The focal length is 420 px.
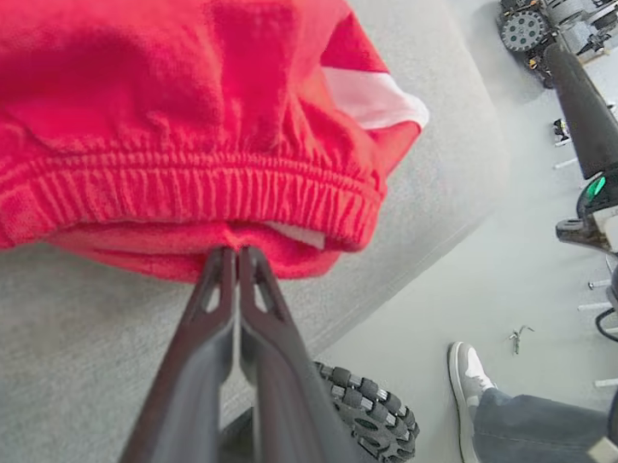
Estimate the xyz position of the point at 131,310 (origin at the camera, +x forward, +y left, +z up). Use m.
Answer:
(0.157, 0.071, -0.032)

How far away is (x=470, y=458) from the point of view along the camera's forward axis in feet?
3.015

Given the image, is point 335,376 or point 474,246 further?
point 474,246

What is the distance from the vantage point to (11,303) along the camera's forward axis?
12.3 centimetres

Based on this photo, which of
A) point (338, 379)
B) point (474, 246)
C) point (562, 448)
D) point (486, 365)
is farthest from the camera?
point (474, 246)

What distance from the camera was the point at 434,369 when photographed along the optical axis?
953 millimetres

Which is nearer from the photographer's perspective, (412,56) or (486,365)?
(412,56)

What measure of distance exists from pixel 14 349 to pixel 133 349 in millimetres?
45

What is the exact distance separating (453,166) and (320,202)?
347mm

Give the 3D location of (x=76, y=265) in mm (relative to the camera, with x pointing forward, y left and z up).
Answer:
(141, 85, -13)

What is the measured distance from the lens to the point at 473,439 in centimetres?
92.7

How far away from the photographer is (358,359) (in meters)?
0.772

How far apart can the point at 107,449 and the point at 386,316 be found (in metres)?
0.779

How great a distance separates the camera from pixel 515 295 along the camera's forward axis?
1.419 metres

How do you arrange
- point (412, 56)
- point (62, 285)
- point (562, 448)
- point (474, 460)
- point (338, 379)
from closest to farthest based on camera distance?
point (62, 285) → point (412, 56) → point (338, 379) → point (562, 448) → point (474, 460)

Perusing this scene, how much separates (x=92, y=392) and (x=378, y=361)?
730 mm

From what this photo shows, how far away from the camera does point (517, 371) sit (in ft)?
4.102

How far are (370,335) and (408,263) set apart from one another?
0.508m

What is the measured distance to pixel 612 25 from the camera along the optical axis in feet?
8.300

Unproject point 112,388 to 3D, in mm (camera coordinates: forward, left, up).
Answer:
(148, 74, -61)

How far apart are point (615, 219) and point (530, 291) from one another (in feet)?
4.622

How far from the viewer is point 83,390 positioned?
0.455 feet

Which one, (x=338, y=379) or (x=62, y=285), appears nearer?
(x=62, y=285)
